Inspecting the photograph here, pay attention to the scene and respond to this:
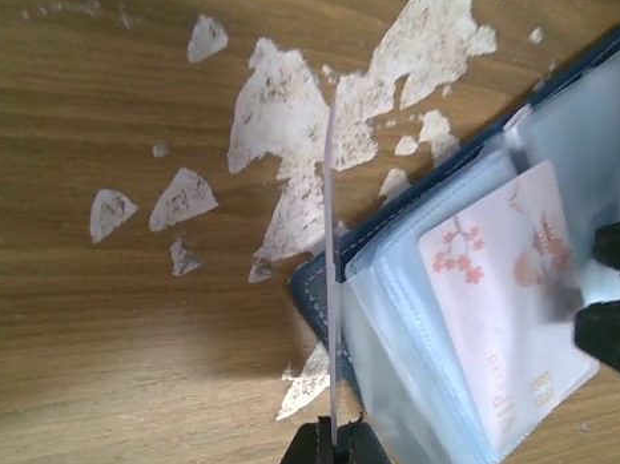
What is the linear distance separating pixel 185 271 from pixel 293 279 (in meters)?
0.030

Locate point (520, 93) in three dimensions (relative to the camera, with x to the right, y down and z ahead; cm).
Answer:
(7.0, -4.6, 17.3)

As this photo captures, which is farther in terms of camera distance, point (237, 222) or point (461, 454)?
point (461, 454)

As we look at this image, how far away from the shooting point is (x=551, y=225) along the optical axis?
0.542 feet

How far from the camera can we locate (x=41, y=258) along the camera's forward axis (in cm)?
11.8

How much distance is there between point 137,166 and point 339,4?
0.223 ft

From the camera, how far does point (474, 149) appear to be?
6.34 inches

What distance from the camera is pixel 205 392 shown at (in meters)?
0.138

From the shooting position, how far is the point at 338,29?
14.2 cm

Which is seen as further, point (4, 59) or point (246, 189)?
point (246, 189)

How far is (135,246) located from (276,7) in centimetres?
6.9

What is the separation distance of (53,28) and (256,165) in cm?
5.2

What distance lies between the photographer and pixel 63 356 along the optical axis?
0.399ft

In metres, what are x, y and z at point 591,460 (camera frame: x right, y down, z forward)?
(0.125, 0.102, 0.218)

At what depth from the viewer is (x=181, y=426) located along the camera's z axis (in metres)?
0.136

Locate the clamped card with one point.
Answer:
(331, 250)

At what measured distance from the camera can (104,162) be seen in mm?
121

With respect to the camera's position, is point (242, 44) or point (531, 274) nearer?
point (242, 44)
